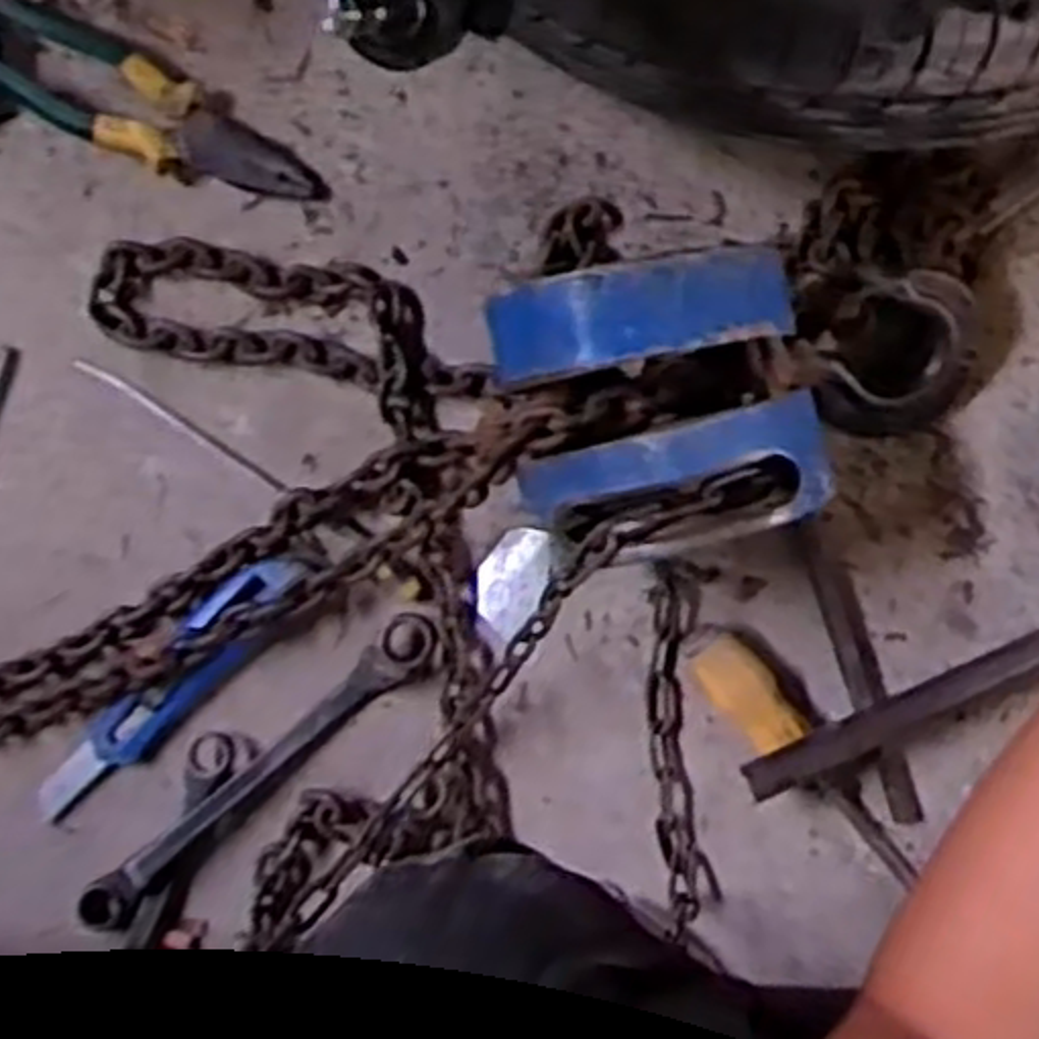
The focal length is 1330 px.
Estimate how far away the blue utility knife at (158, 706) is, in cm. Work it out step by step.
Opposite edges: (38, 810), (304, 558)
True size across the view ≈ 19.4 cm
Size in the image = √((304 - 38)² + (810 - 558)²) = 366 px
Depth = focal length · true size / size in the image = 1330 · 19.4 / 366 = 70.5 cm
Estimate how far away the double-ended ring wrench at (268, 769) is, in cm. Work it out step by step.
Opposite edges: (86, 926), (434, 624)
True size across the view ≈ 24.3 cm
Size in the image = √((434 - 86)² + (926 - 624)²) = 461 px
Depth = focal length · true size / size in the image = 1330 · 24.3 / 461 = 70.1 cm
